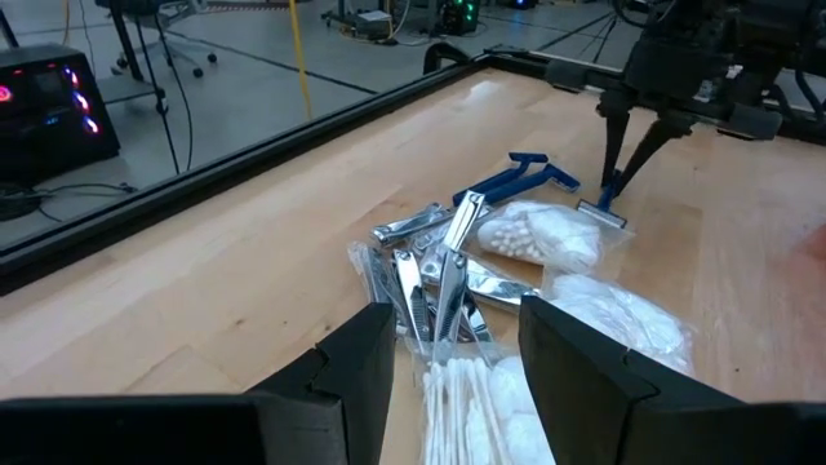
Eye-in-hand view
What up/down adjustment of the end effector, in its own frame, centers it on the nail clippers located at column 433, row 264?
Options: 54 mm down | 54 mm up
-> 54 mm down
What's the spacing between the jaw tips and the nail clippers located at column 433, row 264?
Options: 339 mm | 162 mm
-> 162 mm
